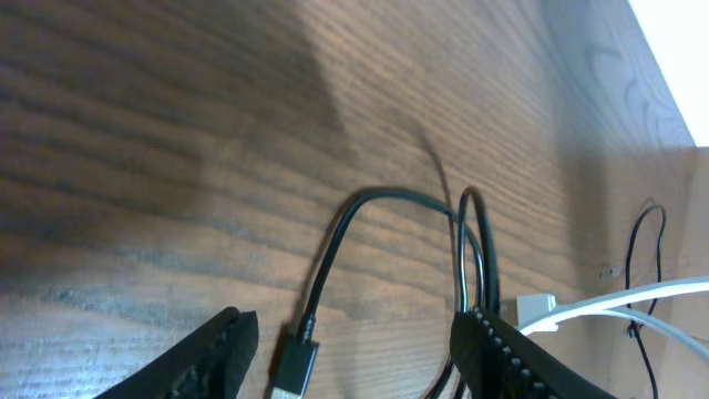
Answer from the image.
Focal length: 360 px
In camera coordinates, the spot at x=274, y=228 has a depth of 5.7 inches.
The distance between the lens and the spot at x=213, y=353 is 2.9 inches.
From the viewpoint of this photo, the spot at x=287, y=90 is 5.7 inches away.
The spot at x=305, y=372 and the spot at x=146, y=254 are 3.1 inches apart.
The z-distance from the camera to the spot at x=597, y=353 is 17.8 inches.
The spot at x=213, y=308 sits 5.2 inches from the camera.
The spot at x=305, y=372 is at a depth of 5.9 inches.
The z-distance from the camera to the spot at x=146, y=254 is 4.6 inches.
